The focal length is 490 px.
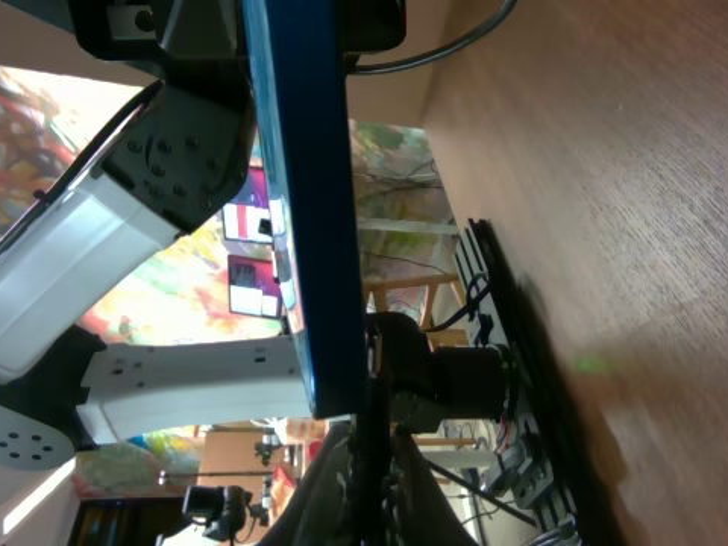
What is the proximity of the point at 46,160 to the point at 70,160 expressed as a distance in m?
0.133

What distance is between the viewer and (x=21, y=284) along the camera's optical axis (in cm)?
28.9

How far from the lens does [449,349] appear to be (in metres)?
0.425

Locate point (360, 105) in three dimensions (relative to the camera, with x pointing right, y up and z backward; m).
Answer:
(-0.005, 0.278, -0.817)

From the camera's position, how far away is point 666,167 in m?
0.293

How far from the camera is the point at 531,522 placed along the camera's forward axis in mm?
384

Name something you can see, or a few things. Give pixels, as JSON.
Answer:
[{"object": "cable", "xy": [440, 53]}]

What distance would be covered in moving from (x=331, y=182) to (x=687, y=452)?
0.303 m

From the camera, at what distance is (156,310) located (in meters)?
3.362

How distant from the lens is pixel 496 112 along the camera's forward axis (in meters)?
0.538

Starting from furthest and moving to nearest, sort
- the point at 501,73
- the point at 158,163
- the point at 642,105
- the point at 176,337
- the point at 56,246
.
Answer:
the point at 176,337, the point at 501,73, the point at 642,105, the point at 56,246, the point at 158,163

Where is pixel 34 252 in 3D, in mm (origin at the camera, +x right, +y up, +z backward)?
(-183, 11, -277)

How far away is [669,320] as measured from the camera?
0.285 meters

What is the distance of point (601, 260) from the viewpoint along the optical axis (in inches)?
13.75

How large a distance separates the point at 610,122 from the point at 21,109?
2962 mm

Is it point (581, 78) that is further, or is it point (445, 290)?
point (445, 290)

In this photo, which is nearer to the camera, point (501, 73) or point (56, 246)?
point (56, 246)

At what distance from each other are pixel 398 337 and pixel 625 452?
17.8cm
